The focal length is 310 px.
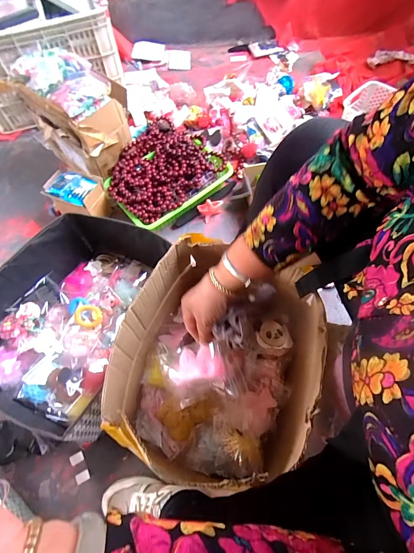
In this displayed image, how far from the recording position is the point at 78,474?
63.9 cm

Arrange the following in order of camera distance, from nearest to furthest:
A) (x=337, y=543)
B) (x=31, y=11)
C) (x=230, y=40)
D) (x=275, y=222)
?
1. (x=337, y=543)
2. (x=275, y=222)
3. (x=31, y=11)
4. (x=230, y=40)

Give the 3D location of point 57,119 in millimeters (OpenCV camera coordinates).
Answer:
(-383, -403, 780)

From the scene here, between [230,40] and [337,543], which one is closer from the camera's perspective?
[337,543]

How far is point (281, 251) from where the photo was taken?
0.367 m

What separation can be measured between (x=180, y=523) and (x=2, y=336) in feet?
2.081

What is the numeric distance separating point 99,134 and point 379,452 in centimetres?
86.8

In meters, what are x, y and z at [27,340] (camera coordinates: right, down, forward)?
(-0.390, 0.136, 0.672)

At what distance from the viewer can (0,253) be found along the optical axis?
2.906 ft

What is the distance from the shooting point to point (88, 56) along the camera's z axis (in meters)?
1.101

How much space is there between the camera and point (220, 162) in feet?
3.095

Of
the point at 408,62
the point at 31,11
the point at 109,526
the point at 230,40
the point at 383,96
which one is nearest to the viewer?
the point at 109,526

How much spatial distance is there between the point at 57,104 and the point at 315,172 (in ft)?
2.318

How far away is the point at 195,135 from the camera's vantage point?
0.990 metres

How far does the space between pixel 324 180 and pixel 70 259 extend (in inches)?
27.76

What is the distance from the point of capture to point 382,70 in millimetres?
1194

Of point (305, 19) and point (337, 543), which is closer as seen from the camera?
point (337, 543)

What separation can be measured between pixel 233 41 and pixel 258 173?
0.814 m

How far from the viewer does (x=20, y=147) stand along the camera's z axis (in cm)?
110.5

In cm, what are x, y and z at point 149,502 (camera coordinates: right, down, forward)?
(-10.3, 39.9, 55.9)

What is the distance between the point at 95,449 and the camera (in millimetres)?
666

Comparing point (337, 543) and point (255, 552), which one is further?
point (337, 543)

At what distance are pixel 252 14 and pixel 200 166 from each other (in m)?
0.863
